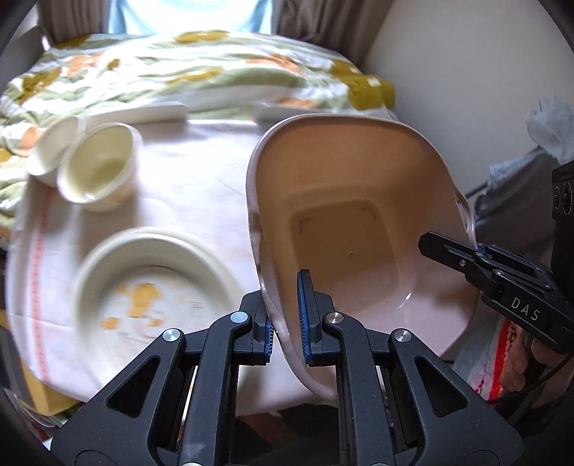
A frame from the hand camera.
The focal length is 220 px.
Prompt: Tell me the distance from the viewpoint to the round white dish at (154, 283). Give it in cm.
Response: From where the picture was taken, the round white dish at (154, 283) is about 17.9 centimetres away.

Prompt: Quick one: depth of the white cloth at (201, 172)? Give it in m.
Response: In this image, the depth of the white cloth at (201, 172) is roughly 0.268 metres.

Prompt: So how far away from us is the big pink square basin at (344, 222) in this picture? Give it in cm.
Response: The big pink square basin at (344, 222) is at a depth of 15.7 centimetres.

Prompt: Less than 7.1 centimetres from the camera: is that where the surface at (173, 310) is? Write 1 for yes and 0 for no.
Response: 0

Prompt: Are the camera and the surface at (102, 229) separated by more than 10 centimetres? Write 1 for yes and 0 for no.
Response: 1

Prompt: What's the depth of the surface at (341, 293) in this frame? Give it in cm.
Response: The depth of the surface at (341, 293) is 14.2 centimetres.

